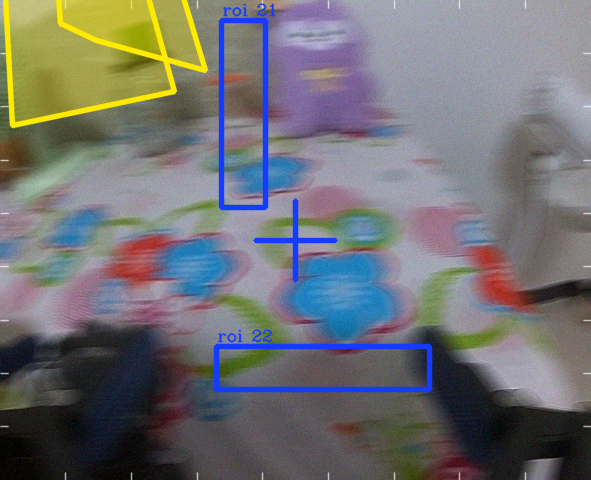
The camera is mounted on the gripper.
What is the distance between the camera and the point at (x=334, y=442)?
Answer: 0.135 m
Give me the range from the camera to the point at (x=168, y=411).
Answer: 0.152 m
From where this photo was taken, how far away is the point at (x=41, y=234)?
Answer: 0.305 m
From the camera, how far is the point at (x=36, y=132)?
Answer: 0.395 m
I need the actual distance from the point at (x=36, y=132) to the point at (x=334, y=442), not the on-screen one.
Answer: 0.584 m
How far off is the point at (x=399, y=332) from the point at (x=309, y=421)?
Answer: 0.073 m
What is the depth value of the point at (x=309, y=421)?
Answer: 0.145 m
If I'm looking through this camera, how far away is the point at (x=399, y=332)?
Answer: 0.179 m
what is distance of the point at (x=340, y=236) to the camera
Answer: 0.249 m
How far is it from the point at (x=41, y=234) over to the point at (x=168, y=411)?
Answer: 0.295 m
